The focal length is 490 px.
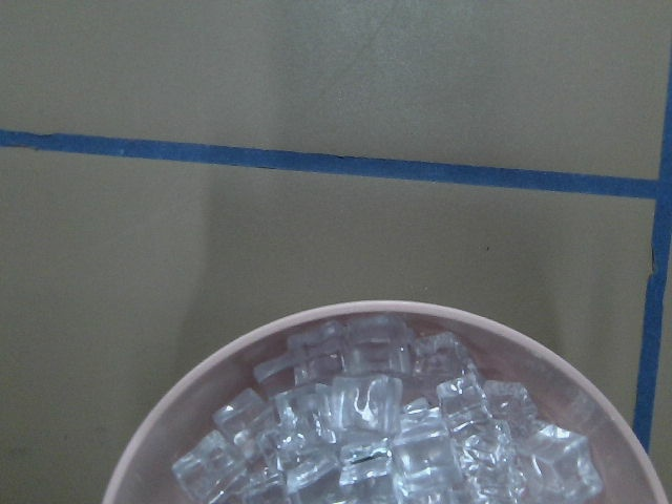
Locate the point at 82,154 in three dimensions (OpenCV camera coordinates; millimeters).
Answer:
(-139, -52, 265)

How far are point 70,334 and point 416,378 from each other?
0.626 feet

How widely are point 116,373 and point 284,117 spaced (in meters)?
0.167

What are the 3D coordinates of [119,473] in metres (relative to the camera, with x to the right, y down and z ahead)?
(-0.075, 0.076, 0.166)

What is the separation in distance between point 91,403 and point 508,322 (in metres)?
0.231

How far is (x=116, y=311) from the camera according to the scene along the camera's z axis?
0.266 m

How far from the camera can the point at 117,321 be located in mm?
266

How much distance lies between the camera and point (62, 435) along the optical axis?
268mm

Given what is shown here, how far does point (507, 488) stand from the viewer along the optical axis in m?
0.206

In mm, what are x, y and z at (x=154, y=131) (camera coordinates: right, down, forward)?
(-99, -64, 263)

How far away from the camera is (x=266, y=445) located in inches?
8.35

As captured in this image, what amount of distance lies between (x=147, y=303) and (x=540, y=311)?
0.212 meters

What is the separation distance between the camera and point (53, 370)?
10.54 inches

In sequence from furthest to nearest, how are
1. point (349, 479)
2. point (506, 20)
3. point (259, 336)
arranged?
1. point (506, 20)
2. point (349, 479)
3. point (259, 336)

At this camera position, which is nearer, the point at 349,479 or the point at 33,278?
the point at 349,479

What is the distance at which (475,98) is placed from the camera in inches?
10.12

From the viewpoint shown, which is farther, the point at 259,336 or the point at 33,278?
the point at 33,278

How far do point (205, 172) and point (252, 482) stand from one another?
0.156 metres

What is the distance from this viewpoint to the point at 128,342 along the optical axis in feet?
0.872

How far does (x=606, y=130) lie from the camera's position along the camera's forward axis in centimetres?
25.5

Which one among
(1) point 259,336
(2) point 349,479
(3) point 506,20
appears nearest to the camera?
(1) point 259,336

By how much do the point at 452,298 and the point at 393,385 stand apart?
0.077 meters
